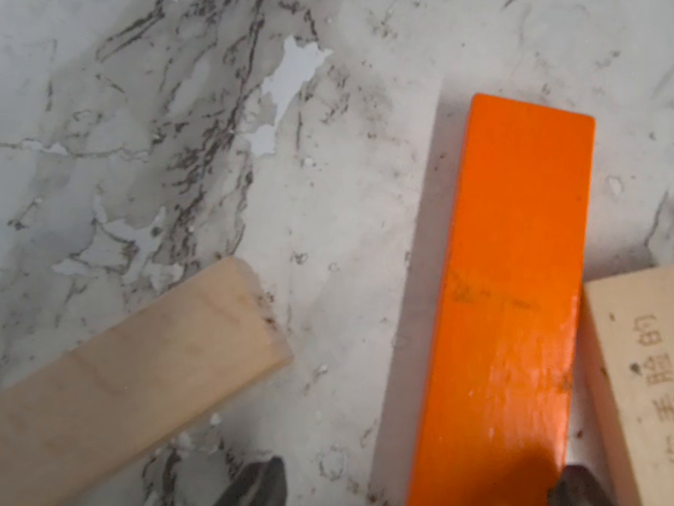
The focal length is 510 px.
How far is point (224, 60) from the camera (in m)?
0.14
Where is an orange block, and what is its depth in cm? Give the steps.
Pixel: (496, 403)
Edges: (435, 321), (574, 342)
Size in pixels = sqrt((574 - 435)^2 + (342 - 321)^2) = 141 px
True size: about 2.9 cm
Distance = focal length * true size / size in pixels = 510 * 2.9 / 141 = 10.5 cm
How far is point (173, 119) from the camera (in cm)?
13.6
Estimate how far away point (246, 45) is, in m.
0.14
